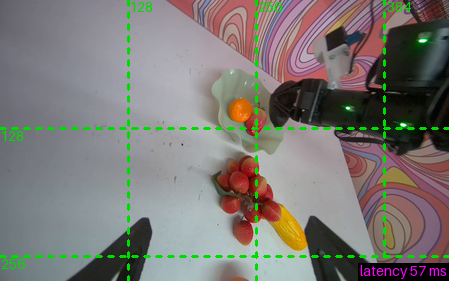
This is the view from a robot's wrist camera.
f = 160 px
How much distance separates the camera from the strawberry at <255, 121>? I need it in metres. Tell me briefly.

Depth: 0.418 metres.

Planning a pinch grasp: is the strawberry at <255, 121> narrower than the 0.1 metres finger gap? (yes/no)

yes

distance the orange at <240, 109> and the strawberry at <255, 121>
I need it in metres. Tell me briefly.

Around 0.053 metres.

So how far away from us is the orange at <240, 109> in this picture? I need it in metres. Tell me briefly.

Maybe 0.398 metres.

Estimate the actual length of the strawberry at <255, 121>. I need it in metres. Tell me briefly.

0.072 metres, roughly.

